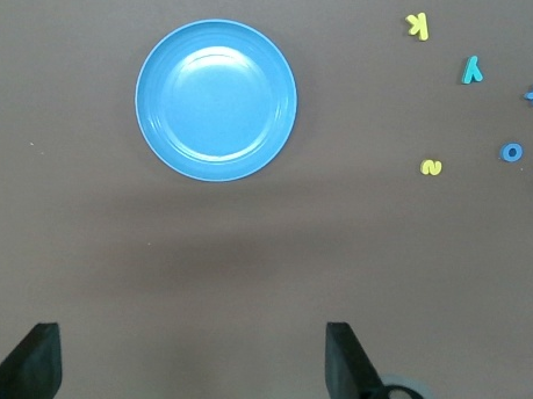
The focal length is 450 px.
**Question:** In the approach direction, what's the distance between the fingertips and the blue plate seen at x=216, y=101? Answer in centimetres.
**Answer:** 41 centimetres

